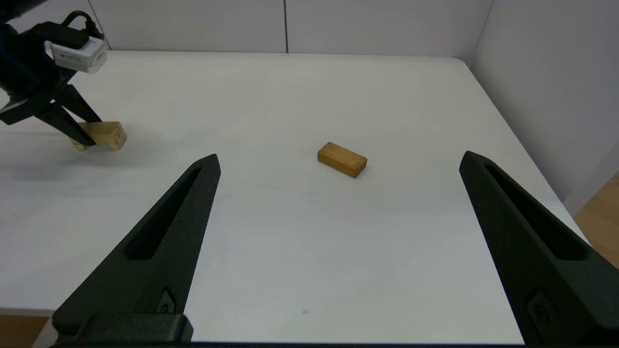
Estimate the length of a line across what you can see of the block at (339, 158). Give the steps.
True size: about 6.1 cm
Edge pixels: (321, 149), (362, 169)
Size in the image = sqrt((362 - 321)^2 + (169 - 149)^2) = 46 px
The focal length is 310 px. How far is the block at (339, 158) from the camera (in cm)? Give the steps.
Distance from the camera = focal length * true size / size in the image = 310 * 6.1 / 46 = 41.1 cm
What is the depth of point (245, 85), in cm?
57.3
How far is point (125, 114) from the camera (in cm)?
50.3
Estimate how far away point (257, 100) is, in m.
0.534
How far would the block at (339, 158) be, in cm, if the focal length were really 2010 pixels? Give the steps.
Distance from the camera = focal length * true size / size in the image = 2010 * 6.1 / 46 = 266.5 cm
